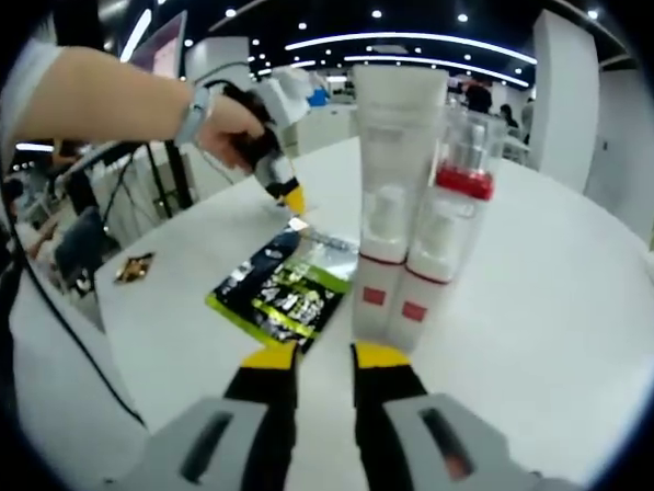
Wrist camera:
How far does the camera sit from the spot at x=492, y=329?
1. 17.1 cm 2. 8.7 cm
1. 17.1 cm
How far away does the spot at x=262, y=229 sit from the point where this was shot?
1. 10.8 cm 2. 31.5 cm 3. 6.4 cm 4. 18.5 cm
2. 31.5 cm
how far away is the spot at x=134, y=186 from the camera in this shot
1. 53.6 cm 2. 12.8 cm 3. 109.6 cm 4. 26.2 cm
3. 109.6 cm
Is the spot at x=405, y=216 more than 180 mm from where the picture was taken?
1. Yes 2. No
2. No
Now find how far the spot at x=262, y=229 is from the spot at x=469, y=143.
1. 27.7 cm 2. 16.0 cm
1. 27.7 cm
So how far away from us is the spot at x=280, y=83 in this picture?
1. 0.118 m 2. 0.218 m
2. 0.218 m
